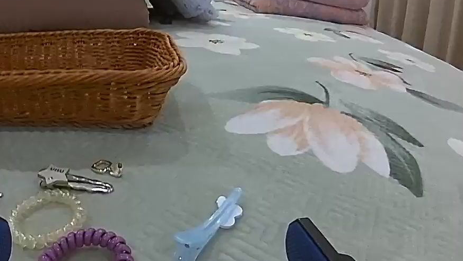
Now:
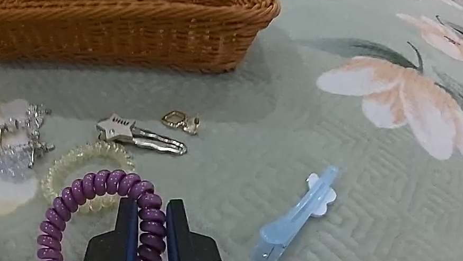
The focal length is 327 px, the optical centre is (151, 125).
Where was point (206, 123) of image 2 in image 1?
[129, 167]
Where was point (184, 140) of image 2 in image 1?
[111, 181]
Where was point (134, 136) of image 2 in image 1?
[69, 181]
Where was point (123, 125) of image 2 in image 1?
[59, 173]
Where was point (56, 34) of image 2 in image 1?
out of view
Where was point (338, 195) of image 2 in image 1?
[244, 210]
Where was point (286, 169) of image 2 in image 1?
[198, 196]
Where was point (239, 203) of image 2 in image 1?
[160, 224]
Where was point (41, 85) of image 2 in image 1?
out of view
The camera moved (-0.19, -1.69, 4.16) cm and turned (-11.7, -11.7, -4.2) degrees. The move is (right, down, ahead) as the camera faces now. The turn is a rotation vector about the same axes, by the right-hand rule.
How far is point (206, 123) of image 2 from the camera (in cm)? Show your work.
In image 1: (129, 167)
Lens distortion: small
Corrected for the turn = (129, 167) rotated by (11.7, 11.7, 4.2) degrees = (196, 101)
Disparity in y = 101 - 123 = -22 px
Pixels from centre = 101 - 125 = -24 px
Depth = (focal length * move down - pixels from centre * move ahead) / disparity = (327 * (-1.69) - (-24) * 4.16) / (-22) = (-552.63 - (-99.84)) / (-22) = -452.79 / (-22) = 20.6 cm
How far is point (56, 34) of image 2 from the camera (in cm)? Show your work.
In image 1: out of view, so can't triangulate
Depth: about 24.9 cm
